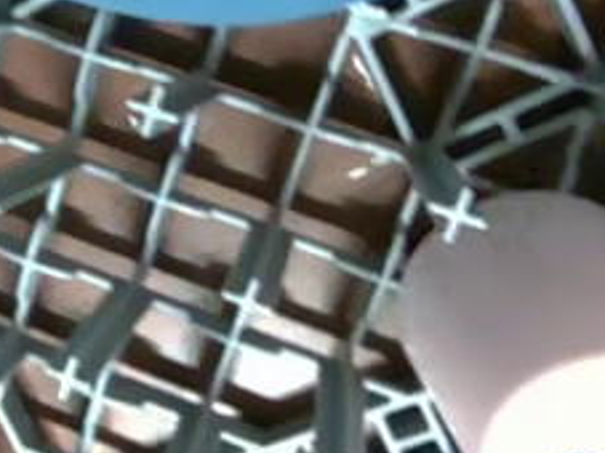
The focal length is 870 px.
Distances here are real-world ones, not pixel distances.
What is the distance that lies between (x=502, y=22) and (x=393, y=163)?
0.054 meters

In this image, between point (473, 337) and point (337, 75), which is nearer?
point (473, 337)

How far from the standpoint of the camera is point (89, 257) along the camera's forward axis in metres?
0.311

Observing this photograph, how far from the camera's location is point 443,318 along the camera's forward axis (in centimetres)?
24.6

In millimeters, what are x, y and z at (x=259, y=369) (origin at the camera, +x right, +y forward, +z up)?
(-16, 317, -51)

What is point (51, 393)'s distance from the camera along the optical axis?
12.76 inches

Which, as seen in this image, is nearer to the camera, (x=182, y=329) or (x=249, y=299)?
(x=249, y=299)

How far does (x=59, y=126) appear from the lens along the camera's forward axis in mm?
301

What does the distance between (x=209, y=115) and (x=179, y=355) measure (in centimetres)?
8.9

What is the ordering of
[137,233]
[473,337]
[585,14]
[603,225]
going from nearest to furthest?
[473,337], [603,225], [585,14], [137,233]

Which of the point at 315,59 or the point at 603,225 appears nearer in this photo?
the point at 603,225

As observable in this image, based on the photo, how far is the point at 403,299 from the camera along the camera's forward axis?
0.912 ft

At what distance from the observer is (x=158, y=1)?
0.178m

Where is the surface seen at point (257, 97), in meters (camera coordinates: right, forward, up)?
(-0.016, 0.290, 0.043)

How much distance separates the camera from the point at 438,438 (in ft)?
0.992

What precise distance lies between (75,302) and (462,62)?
0.155m

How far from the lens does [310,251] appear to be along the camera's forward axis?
0.308m

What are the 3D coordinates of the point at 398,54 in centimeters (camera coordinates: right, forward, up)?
(2.9, 28.6, 5.4)

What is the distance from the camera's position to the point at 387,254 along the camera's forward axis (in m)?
0.291

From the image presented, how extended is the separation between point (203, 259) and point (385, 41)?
9.6 centimetres

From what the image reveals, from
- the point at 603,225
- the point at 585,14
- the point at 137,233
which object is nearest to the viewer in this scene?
the point at 603,225

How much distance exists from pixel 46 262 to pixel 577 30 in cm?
18.0

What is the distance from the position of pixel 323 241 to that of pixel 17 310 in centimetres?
11.1
